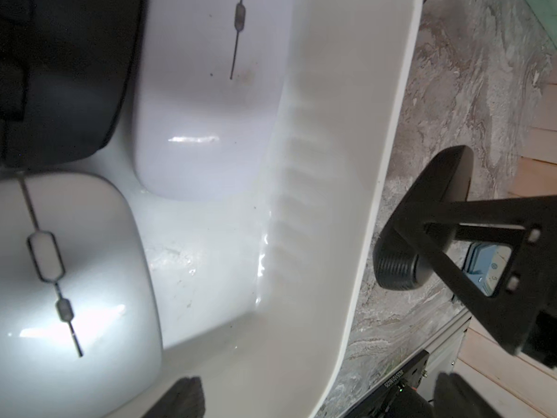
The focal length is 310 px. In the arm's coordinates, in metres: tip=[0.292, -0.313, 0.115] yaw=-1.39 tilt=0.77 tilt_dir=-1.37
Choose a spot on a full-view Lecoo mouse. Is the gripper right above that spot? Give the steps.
Full-view Lecoo mouse: at (10, 4)
Going straight down, the gripper lands at: (185, 253)
Error right in the image ≈ -0.036 m
Error up in the image ≈ 0.095 m
Image right, in the arm's axes = (cos(yaw), sin(yaw)) = (cos(-1.39), sin(-1.39)) = (0.180, -0.984)
Image up, in the arm's axes = (-sin(yaw), cos(yaw)) = (0.984, 0.180)
Move = error right × image right + error up × image up = -0.036 × (0.180, -0.984) + 0.095 × (0.984, 0.180) = (0.087, 0.053) m
Target = tip + move = (0.292, -0.313) + (0.087, 0.053) = (0.379, -0.260) m
Distance to move = √(0.087² + 0.053²) = 0.102 m
Lined up (within 0.02 m)? 0.102 ≥ 0.02, so no
